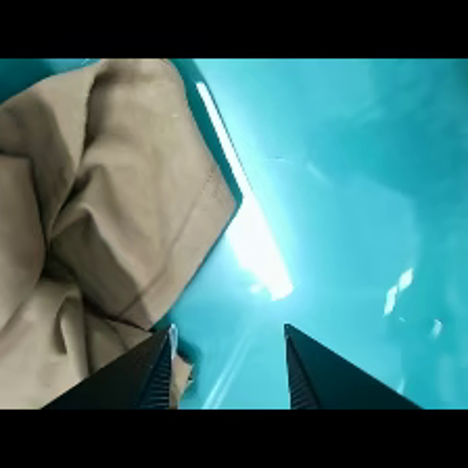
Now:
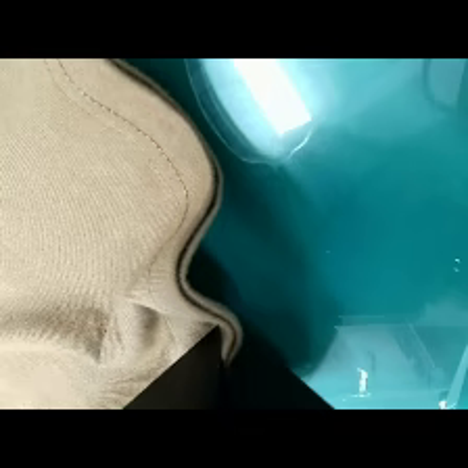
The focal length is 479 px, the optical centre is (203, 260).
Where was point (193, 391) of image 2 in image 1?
on the gripper
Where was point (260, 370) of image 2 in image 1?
on the gripper
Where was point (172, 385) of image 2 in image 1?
on the gripper
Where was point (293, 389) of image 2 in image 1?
on the gripper
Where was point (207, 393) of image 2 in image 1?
on the gripper
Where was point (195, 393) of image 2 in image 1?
on the gripper
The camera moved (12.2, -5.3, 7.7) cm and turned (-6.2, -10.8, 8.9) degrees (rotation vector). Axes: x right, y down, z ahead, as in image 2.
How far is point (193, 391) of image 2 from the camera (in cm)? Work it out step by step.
Same point in image 1: it moves with the camera, so can't triangulate
Depth by eye ≈ 11.3 cm
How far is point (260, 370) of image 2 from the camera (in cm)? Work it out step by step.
Same point in image 1: it moves with the camera, so can't triangulate
Depth by eye ≈ 12.2 cm
